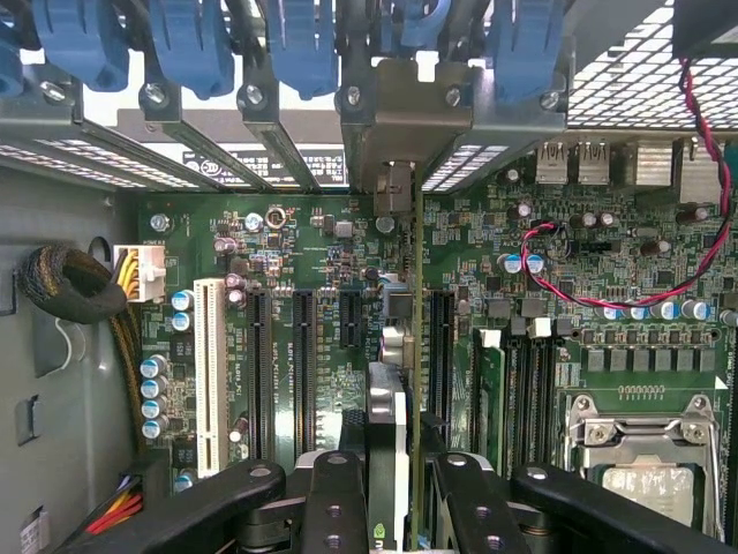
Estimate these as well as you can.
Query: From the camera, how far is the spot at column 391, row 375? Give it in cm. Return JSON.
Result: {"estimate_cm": 15.0}
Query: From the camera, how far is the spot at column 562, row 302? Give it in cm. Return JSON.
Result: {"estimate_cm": 20.6}
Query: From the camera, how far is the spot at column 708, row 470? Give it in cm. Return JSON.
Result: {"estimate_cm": 20.9}
